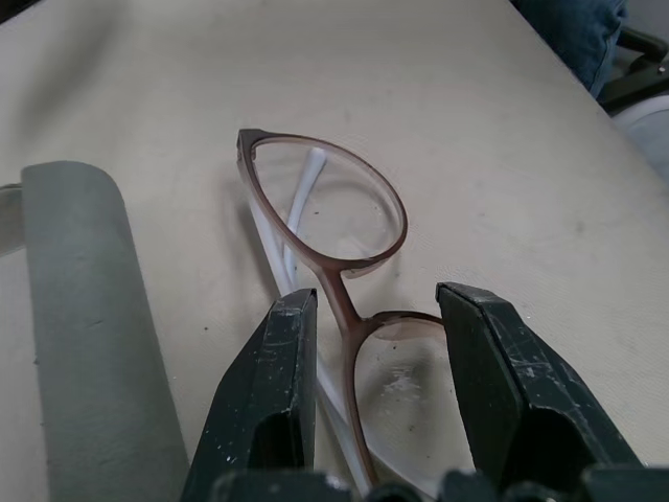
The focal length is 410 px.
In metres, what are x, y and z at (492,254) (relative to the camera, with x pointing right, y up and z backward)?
(0.049, -0.001, -0.128)

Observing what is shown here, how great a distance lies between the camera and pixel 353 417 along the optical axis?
4.12 inches

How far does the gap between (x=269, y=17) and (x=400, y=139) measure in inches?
3.65

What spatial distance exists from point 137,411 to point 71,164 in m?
0.077

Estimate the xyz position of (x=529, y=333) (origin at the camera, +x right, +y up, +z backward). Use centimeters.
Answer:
(3.5, -1.5, -7.5)

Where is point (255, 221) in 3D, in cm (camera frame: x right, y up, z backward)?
(-2.7, 1.1, -13.7)

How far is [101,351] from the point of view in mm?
94

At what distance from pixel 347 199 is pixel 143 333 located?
0.244 ft

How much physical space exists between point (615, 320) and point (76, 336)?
0.141 meters

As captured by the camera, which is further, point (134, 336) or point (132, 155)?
point (132, 155)

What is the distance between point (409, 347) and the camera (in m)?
0.116

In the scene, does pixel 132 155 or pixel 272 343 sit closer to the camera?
pixel 272 343

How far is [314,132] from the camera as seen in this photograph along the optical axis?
6.07 inches

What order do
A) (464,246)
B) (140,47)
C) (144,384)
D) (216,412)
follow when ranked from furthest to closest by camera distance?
(140,47), (464,246), (144,384), (216,412)

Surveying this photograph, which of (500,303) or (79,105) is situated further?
(79,105)

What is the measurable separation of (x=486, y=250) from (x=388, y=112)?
6.5 cm

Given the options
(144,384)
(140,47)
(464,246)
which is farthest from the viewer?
(140,47)

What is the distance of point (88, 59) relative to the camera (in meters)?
0.180

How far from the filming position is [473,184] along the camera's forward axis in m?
0.140

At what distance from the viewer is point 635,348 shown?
0.112m

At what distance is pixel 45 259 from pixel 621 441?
0.412 feet

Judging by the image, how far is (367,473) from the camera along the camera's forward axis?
99 mm

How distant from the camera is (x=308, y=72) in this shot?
6.66 inches
